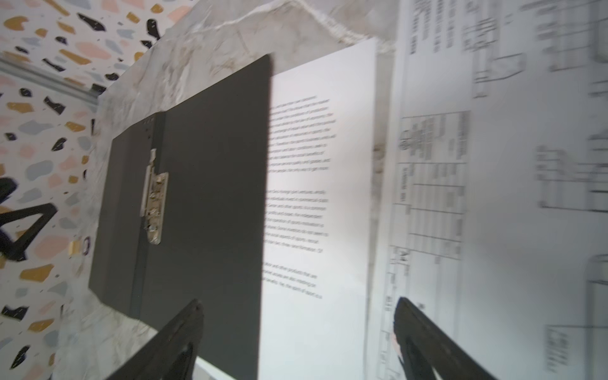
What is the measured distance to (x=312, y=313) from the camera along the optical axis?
165mm

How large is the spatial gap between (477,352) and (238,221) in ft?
0.652

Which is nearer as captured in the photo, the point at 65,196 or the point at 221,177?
the point at 221,177

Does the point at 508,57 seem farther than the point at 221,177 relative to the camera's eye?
No

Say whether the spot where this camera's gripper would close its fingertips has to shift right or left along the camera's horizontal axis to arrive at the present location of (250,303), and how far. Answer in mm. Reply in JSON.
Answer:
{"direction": "left", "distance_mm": 46}

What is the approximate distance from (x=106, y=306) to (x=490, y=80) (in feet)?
1.924

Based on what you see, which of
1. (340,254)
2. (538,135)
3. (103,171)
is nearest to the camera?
(538,135)

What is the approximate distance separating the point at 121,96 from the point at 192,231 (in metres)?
0.466

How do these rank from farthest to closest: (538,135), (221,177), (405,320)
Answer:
(221,177) → (538,135) → (405,320)

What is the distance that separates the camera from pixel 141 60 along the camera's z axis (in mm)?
472

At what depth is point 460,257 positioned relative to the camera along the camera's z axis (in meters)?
0.121

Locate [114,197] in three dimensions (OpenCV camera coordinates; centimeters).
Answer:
(-37.3, 1.8, 42.9)

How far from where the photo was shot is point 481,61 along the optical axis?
0.129m

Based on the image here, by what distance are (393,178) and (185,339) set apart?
14.0 centimetres

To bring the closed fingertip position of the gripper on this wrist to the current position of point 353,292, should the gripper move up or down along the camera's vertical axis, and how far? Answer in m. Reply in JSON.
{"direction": "down", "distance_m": 0.019}

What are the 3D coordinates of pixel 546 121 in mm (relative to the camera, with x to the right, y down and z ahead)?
(127, -32, 110)

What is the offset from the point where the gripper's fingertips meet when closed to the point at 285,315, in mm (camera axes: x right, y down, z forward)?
(-11, 49, 84)

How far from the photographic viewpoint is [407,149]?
0.145 m

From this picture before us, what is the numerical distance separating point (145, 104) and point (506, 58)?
52.4 centimetres

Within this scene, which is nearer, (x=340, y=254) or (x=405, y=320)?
(x=405, y=320)

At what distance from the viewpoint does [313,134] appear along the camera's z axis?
0.189 meters

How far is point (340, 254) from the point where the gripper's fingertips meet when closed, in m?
0.073

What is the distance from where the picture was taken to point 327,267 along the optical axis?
0.164 meters

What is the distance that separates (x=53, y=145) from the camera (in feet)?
1.918

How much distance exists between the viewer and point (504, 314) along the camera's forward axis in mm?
108

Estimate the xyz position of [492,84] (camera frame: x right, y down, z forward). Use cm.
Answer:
(11.3, -5.7, 12.4)

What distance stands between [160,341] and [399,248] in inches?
5.16
